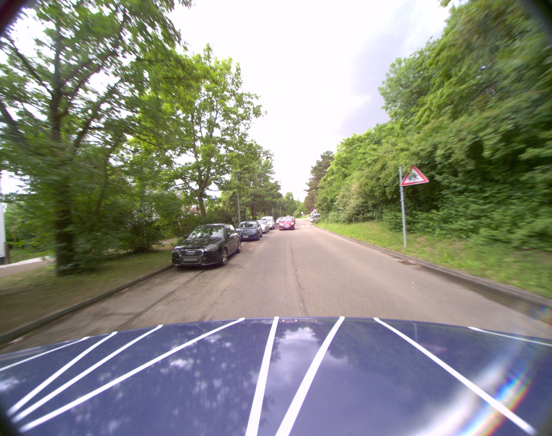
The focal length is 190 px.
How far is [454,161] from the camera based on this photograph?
5.74 metres

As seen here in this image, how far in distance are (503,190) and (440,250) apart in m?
2.24

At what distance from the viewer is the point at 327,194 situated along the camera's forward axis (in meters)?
24.0

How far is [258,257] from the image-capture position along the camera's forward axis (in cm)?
833

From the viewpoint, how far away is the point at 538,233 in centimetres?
398

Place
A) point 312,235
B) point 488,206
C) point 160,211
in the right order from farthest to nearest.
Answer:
point 312,235, point 160,211, point 488,206

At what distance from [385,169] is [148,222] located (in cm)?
1095

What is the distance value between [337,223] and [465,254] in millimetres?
15657

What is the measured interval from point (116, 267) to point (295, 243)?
885 cm

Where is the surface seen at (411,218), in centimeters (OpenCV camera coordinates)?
(626, -6, 900)

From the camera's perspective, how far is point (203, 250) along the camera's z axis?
5973mm

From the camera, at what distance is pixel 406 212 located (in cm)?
951

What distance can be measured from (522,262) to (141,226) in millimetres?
12359

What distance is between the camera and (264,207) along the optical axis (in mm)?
40248

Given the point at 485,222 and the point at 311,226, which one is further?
the point at 311,226

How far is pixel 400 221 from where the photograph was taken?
859 centimetres

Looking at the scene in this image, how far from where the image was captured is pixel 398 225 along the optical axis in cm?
958

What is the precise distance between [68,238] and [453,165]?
1045 centimetres

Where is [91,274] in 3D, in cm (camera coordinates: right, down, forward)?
(-522, 154, 547)

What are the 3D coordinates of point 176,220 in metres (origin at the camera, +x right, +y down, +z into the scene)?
(-5.76, -0.01, 11.14)

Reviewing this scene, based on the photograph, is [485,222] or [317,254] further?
[317,254]

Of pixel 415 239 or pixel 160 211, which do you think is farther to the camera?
pixel 160 211

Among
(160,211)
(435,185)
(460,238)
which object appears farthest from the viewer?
(160,211)
